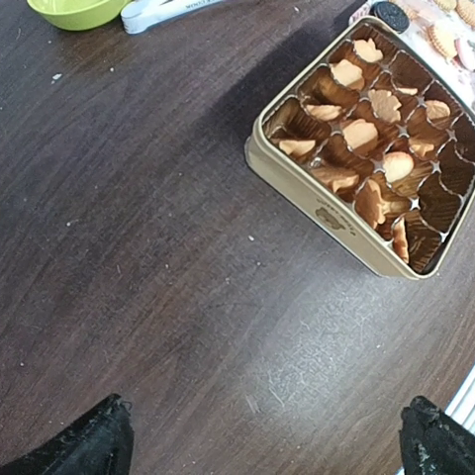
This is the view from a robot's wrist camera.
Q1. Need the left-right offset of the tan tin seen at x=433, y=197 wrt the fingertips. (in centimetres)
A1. The lateral shift required before the jaws line up with the tan tin is 14.9 cm to the right.

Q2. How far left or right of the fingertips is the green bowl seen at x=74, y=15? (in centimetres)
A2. With respect to the gripper tips, the lateral displacement of the green bowl is 16.1 cm to the left.

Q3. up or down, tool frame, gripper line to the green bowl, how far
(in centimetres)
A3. Seen from the wrist camera, the green bowl sits off the gripper axis vertically, at 18.1 cm up.

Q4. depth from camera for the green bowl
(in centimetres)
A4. The distance from the camera to the green bowl is 20.1 cm.

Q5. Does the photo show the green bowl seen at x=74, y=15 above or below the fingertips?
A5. The green bowl seen at x=74, y=15 appears above the fingertips in the photo.

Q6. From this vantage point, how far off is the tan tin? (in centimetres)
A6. The tan tin has a depth from the camera of 26.9 cm.

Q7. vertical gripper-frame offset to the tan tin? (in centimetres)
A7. To bring the jaws onto the tan tin vertically in the wrist view, the gripper should travel 1.7 cm up.

